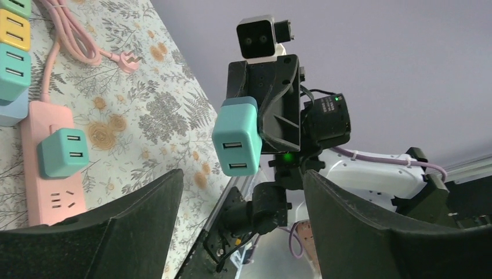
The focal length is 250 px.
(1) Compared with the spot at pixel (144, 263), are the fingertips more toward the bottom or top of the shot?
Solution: top
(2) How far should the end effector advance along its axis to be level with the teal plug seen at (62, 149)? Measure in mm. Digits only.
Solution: 65
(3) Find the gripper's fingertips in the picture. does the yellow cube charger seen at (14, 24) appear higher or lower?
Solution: higher
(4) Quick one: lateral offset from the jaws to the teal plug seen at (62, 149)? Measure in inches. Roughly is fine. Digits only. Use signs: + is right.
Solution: -7
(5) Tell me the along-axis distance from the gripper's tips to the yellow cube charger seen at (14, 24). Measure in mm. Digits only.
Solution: 163
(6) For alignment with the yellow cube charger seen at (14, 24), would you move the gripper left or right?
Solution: left
